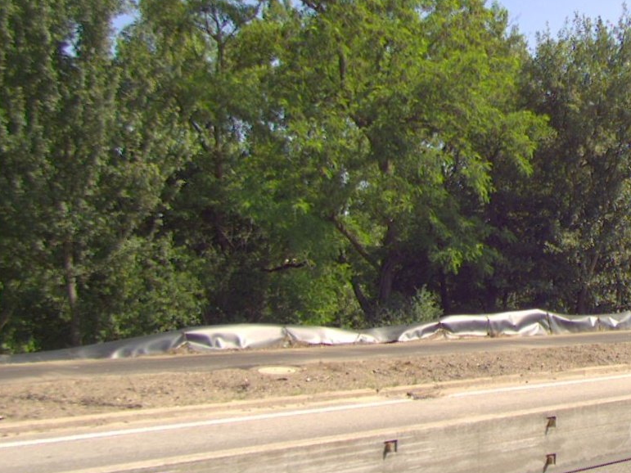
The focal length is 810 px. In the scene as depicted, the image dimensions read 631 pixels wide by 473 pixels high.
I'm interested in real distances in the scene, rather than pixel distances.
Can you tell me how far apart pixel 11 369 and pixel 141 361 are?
1.66m

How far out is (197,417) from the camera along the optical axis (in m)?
9.02

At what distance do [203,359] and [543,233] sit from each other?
42.1ft

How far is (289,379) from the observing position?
1071 centimetres

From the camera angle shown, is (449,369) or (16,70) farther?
(16,70)

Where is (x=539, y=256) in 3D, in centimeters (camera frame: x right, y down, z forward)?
(606, 50, 2139)

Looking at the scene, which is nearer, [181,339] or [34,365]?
[34,365]

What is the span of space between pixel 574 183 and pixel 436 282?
467 centimetres

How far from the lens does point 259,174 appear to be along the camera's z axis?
71.2 ft

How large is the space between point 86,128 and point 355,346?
5784 mm

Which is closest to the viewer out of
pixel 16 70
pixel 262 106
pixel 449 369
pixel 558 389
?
pixel 558 389

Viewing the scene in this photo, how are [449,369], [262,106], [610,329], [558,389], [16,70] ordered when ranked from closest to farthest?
[558,389], [449,369], [16,70], [262,106], [610,329]

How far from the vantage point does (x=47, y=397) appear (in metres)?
9.55

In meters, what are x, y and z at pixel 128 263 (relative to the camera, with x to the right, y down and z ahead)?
(-3.31, 0.50, 15.82)

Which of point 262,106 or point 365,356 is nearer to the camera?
point 365,356

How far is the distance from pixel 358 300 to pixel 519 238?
5134 millimetres

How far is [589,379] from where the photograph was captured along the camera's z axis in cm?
1149

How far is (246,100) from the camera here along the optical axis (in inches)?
827

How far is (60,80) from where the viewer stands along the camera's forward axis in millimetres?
16270

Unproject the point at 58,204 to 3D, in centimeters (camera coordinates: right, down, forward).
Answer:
(-426, -51, 1514)

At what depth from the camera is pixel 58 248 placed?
53.9ft

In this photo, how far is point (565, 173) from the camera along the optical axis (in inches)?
935

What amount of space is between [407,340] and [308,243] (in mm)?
2827
